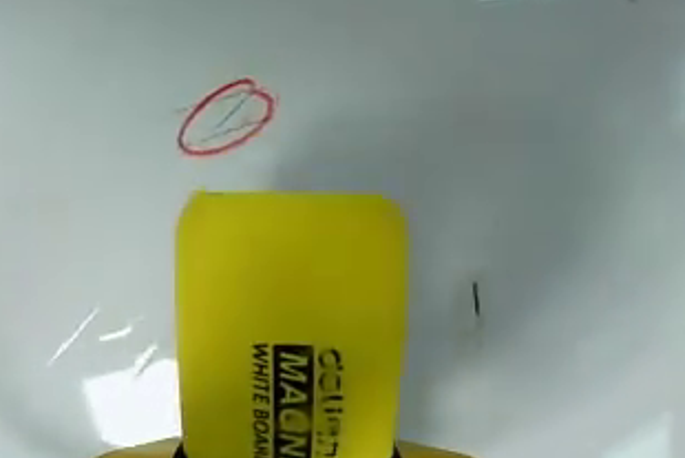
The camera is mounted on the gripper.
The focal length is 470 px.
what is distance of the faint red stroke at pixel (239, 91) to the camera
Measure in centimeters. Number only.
15.4

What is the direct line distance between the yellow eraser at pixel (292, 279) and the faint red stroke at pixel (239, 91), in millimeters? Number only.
87

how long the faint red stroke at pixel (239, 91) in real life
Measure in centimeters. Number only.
3.7

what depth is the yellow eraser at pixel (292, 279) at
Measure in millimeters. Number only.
94

